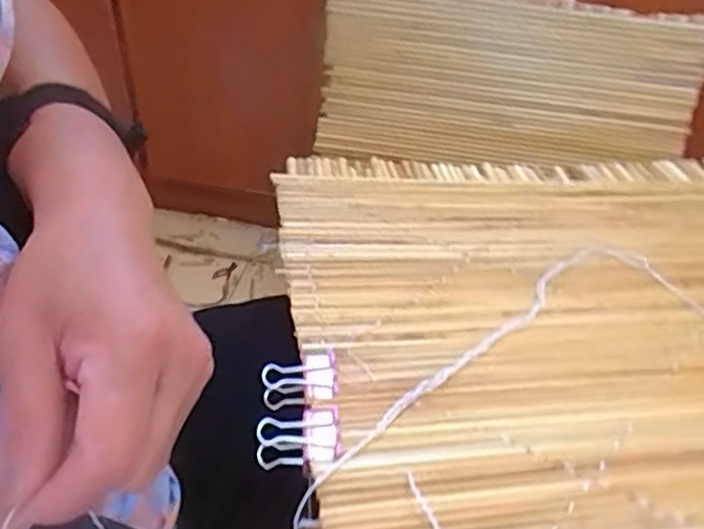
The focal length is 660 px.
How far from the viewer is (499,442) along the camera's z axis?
0.290 meters

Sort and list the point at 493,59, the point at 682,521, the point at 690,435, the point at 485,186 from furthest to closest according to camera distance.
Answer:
the point at 493,59, the point at 485,186, the point at 690,435, the point at 682,521

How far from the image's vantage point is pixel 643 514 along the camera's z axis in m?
0.267

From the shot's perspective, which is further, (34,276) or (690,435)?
(690,435)

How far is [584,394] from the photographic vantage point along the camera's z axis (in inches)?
12.56

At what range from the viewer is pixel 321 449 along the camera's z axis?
0.279 meters

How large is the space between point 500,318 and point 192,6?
0.720 metres

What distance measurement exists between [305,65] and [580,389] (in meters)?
0.661

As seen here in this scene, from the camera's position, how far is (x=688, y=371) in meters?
0.338

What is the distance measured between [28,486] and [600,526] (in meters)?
0.211

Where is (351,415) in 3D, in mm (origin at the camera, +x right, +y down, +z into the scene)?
(0, 67, 297)

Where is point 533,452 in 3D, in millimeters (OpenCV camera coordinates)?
(78, 81, 286)

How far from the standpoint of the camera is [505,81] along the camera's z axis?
0.802 meters

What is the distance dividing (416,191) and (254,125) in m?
0.541

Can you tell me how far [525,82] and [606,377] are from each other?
55.0 cm

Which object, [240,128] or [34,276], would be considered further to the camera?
[240,128]

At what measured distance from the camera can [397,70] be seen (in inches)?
32.27

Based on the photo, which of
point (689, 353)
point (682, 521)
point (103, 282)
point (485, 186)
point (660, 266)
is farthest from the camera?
point (485, 186)

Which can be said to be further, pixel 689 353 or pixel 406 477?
pixel 689 353

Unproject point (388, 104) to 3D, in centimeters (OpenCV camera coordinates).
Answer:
(4.6, -20.1, 83.3)

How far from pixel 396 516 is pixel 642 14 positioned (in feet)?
2.316

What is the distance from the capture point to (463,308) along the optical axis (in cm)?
36.0

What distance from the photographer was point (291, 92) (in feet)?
2.954
